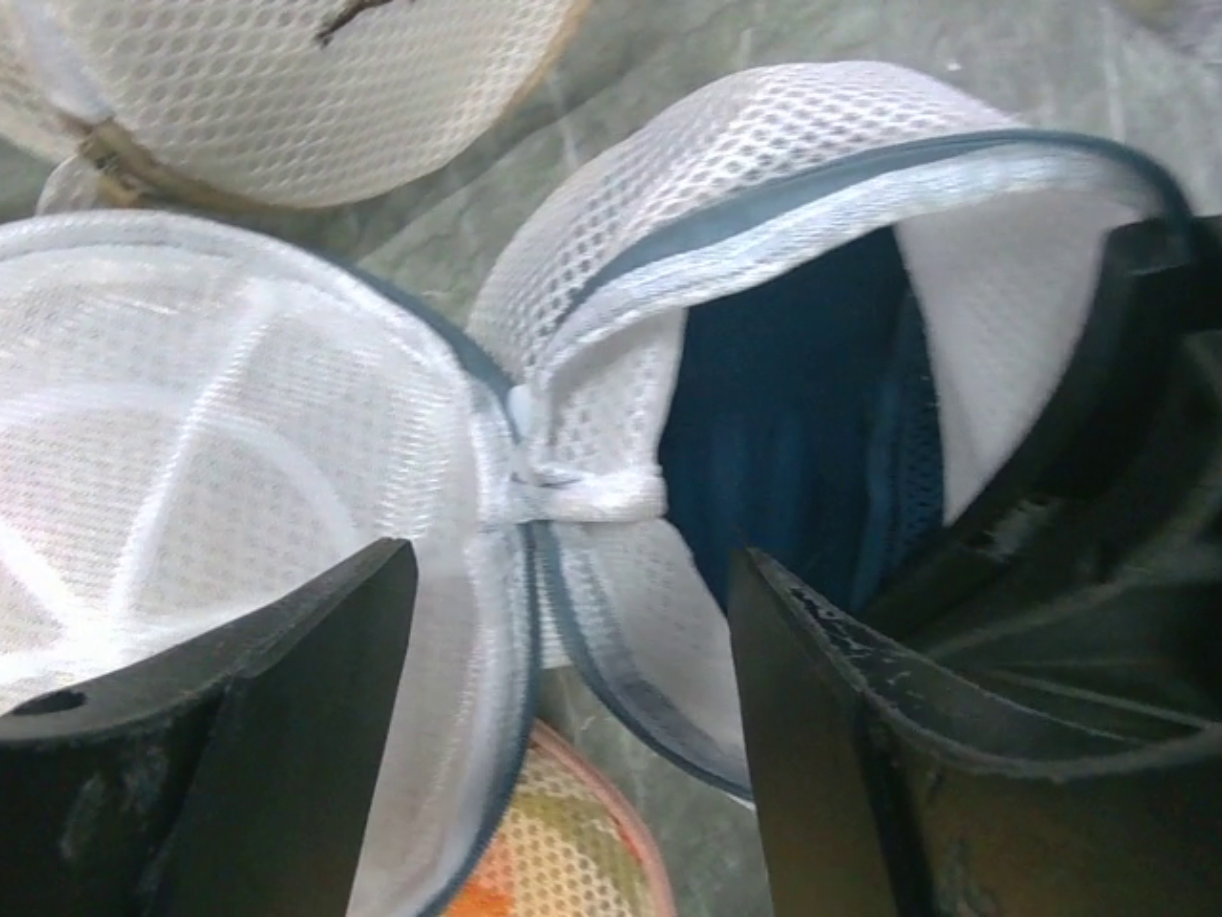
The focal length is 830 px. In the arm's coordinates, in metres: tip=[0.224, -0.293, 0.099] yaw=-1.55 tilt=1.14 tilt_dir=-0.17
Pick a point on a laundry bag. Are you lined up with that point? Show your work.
Laundry bag: at (634, 323)
Going straight down, the gripper lands at: (550, 565)
Offset right in the picture ≈ 0.007 m
Offset up in the picture ≈ 0.041 m
Picture right, in the arm's axes = (cos(yaw), sin(yaw)) = (cos(-1.55), sin(-1.55)) = (0.021, -1.000)
Picture up, in the arm's axes = (-sin(yaw), cos(yaw)) = (1.000, 0.021)
Move = offset right · picture right + offset up · picture up = 0.007 · (0.021, -1.000) + 0.041 · (1.000, 0.021) = (0.041, -0.006) m
Goal = tip + move = (0.224, -0.293) + (0.041, -0.006) = (0.265, -0.299) m
Length of the move = √(0.041² + (-0.006)²) = 0.041 m
Lined up (within 0.02 m)? 0.041 ≥ 0.02, so no
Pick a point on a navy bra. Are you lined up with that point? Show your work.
Navy bra: at (799, 409)
Going straight down, the gripper lands at: (550, 565)
Offset right in the picture ≈ 0.084 m
Offset up in the picture ≈ 0.050 m
Picture right, in the arm's axes = (cos(yaw), sin(yaw)) = (cos(-1.55), sin(-1.55)) = (0.021, -1.000)
Picture up, in the arm's axes = (-sin(yaw), cos(yaw)) = (1.000, 0.021)
Move = offset right · picture right + offset up · picture up = 0.084 · (0.021, -1.000) + 0.050 · (1.000, 0.021) = (0.052, -0.083) m
Goal = tip + move = (0.224, -0.293) + (0.052, -0.083) = (0.276, -0.376) m
Length of the move = √(0.052² + (-0.083)²) = 0.098 m
Lined up (within 0.02 m)? 0.098 ≥ 0.02, so no
